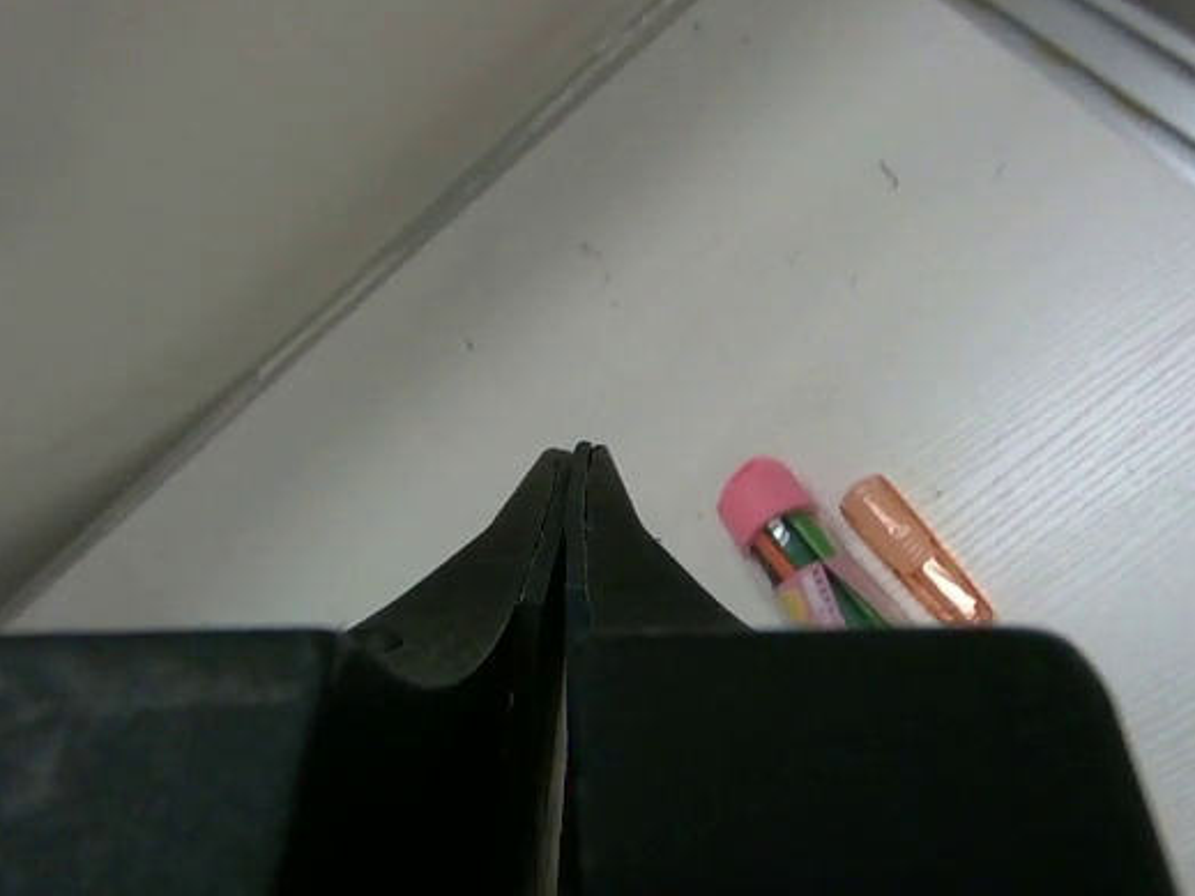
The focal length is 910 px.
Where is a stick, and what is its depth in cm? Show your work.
Pixel: (917, 553)
Edge pixels: (893, 579), (938, 540)
Span in the image = sqrt((938 - 893)^2 + (579 - 540)^2) = 60 px
Real span: about 2.7 cm
Depth = focal length * real span / span in the image = 910 * 2.7 / 60 = 41.0 cm
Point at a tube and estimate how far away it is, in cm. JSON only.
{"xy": [788, 537], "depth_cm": 40.9}
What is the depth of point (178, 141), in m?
0.596
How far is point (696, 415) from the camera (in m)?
0.508
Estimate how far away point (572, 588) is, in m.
0.088
